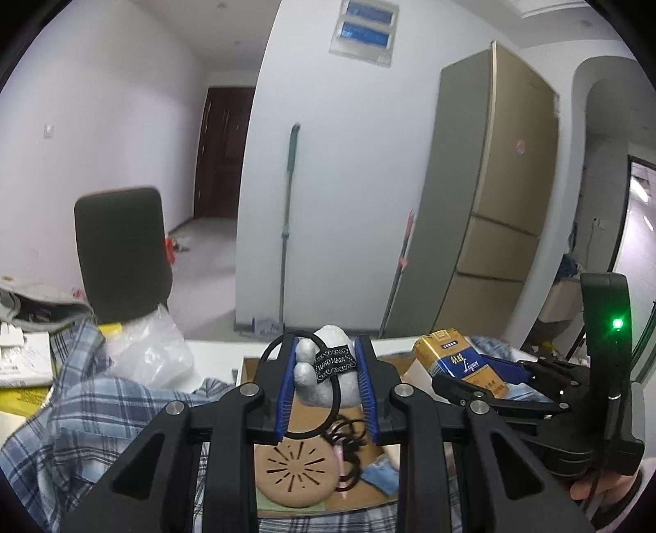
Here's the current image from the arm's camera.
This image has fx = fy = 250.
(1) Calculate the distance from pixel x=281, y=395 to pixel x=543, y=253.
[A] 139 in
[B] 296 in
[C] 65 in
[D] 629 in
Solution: [C] 65 in
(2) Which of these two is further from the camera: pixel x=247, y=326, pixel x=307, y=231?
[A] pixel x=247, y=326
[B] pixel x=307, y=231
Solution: [A] pixel x=247, y=326
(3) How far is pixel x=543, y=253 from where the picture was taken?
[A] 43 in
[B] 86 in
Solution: [A] 43 in
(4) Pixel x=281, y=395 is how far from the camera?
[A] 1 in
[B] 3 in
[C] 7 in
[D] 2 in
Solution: [B] 3 in
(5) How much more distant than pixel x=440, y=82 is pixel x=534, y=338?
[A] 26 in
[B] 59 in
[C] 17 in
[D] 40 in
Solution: [C] 17 in
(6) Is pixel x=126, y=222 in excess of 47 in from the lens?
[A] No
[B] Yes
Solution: [A] No
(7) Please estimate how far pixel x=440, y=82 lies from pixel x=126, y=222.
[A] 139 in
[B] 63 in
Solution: [B] 63 in
